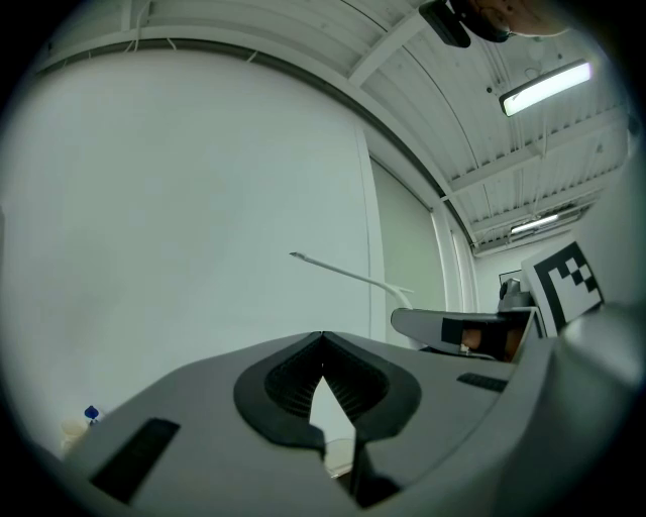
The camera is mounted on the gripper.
- the spot at 448,294 camera depth: 144.5 cm
- measured distance the spot at 343,219 to the spot at 454,272: 175.0 cm
- 3D dist the spot at 448,294 to the spot at 293,186: 194.5 cm
- farther from viewpoint the spot at 293,186 vs the spot at 343,219: the spot at 343,219
- depth to the spot at 444,163: 139.4 cm
